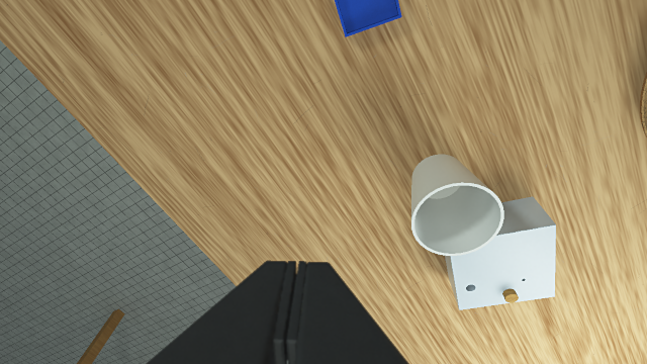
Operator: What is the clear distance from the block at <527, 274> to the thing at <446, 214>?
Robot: 15 millimetres
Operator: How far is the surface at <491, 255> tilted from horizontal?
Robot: 0 degrees
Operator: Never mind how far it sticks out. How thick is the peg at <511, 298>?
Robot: 16 millimetres
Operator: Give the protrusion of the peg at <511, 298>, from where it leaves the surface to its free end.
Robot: 9 millimetres
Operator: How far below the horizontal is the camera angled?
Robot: 60 degrees
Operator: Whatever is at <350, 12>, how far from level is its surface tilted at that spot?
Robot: 0 degrees
